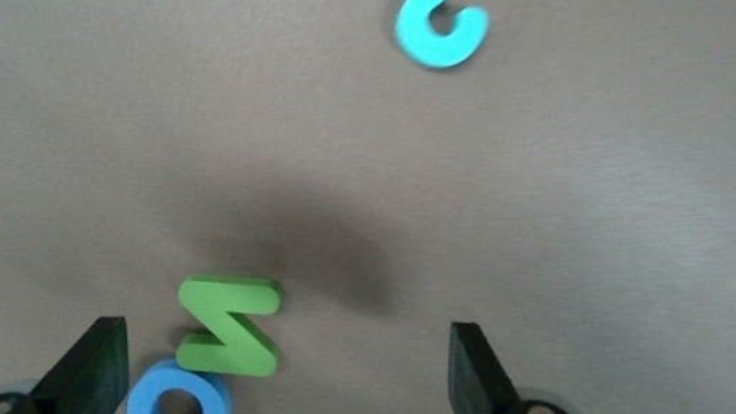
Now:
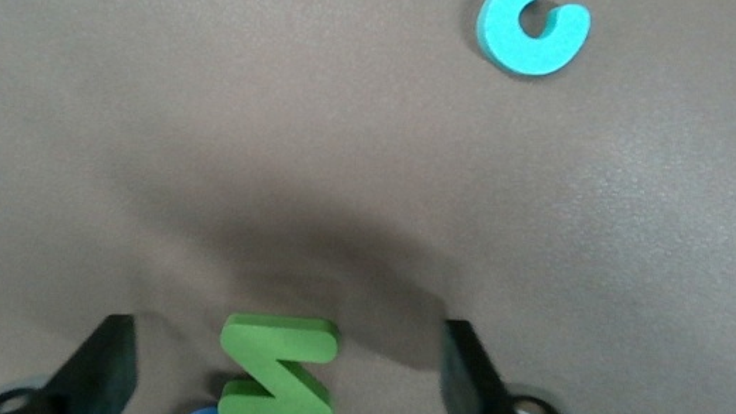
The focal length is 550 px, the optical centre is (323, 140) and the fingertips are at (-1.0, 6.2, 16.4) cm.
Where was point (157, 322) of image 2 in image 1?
[127, 283]
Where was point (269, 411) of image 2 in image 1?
[220, 358]
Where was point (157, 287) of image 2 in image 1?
[130, 254]
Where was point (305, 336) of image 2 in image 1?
[252, 291]
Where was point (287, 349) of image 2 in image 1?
[236, 302]
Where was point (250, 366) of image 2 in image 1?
[204, 317]
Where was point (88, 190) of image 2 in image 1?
[69, 166]
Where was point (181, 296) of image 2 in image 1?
[148, 257]
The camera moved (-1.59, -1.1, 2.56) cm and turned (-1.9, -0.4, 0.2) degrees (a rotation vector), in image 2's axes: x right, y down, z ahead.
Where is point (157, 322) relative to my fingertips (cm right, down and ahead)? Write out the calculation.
Same point in image 1: (127, 283)
Lens distortion: small
Without the rotation = (127, 283) rotated by (1.9, 0.4, -0.2) degrees = (133, 264)
Parallax in y = 264 - 322 = -58 px
Pixels from centre = 264 - 140 = 124 px
Depth = (focal length * move down - pixels from centre * move ahead) / parallax = (550 * (-1.1) - 124 * 2.56) / (-58) = (-605 - 317.44) / (-58) = -922.44 / (-58) = 15.9 cm
Right of the camera = (x - centre x) * depth / focal length = (157 - 323) * 15.9 / 550 = -4.8 cm
Down from the camera = (y - centre y) * depth / focal length = (322 - 140) * 15.9 / 550 = 5.3 cm
Offset = (right, down, depth) - fingertips = (-4.8, 5.3, 15.9) - (-1.0, 6.2, 16.4) = (-3.8, -0.9, -0.5) cm
Between the fingers? maybe
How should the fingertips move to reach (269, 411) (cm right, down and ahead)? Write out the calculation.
Same point in image 1: (220, 358)
Lens distortion: small
Without the rotation = (220, 358) rotated by (1.9, 0.4, -0.2) degrees = (226, 337)
Parallax in y = 337 - 411 = -74 px
Pixels from centre = 337 - 140 = 197 px
Depth = (focal length * move down - pixels from centre * move ahead) / parallax = (550 * (-1.1) - 197 * 2.56) / (-74) = (-605 - 504.32) / (-74) = -1109.32 / (-74) = 15.0 cm
Right of the camera = (x - centre x) * depth / focal length = (269 - 323) * 15.0 / 550 = -1.5 cm
Down from the camera = (y - centre y) * depth / focal length = (411 - 140) * 15.0 / 550 = 7.4 cm
Offset = (right, down, depth) - fingertips = (-1.5, 7.4, 15.0) - (-1.0, 6.2, 16.4) = (-0.5, 1.2, -1.4) cm
Between the fingers? maybe
